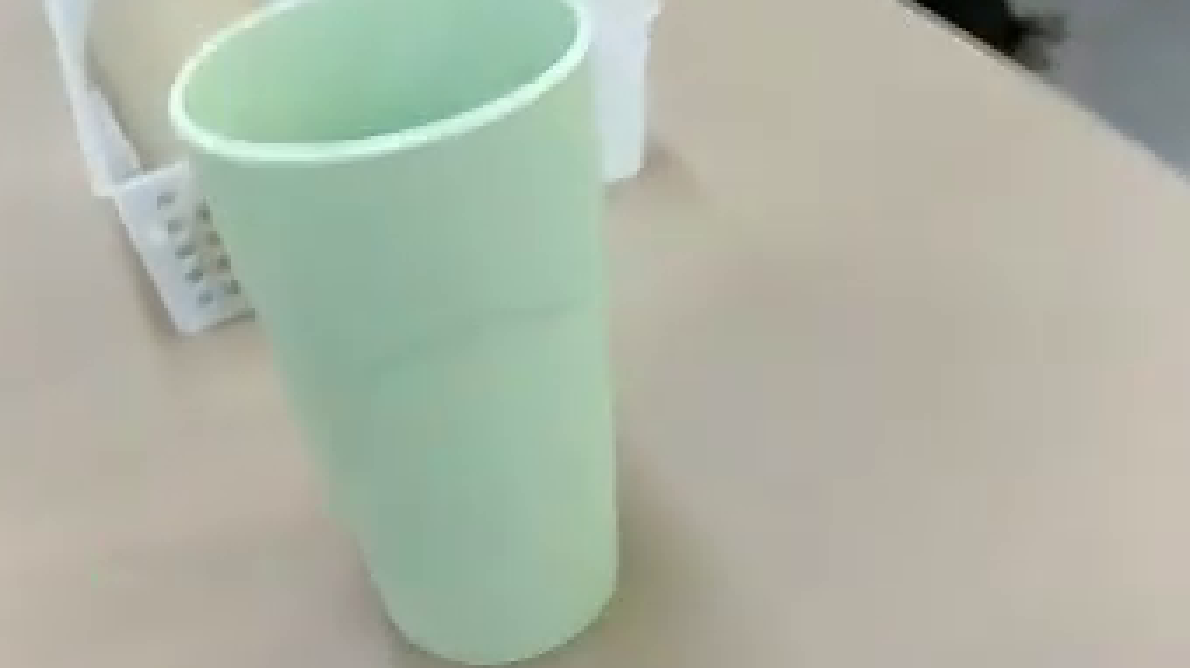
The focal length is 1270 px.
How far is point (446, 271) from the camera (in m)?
0.236
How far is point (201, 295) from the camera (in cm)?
45.1
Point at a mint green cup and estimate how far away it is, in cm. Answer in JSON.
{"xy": [425, 250], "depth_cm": 23.2}
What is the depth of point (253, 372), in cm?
43.7
